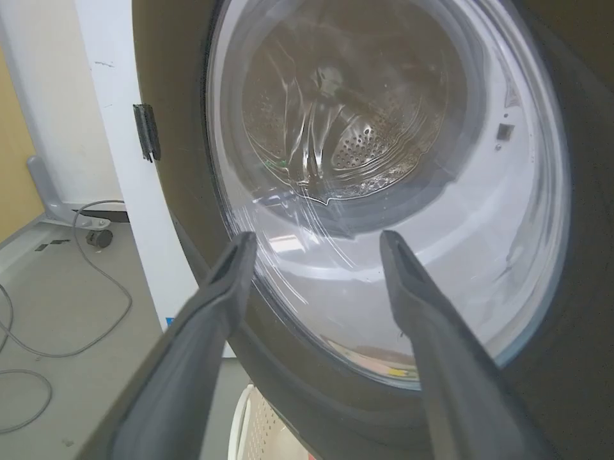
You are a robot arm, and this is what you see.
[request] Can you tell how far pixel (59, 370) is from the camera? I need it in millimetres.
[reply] 617
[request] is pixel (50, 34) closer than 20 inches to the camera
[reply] no
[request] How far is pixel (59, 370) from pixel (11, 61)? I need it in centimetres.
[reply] 77.2
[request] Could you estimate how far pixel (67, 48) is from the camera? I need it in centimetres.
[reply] 77.8
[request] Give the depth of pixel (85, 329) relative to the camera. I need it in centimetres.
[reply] 70.0
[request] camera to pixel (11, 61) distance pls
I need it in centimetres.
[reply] 77.8
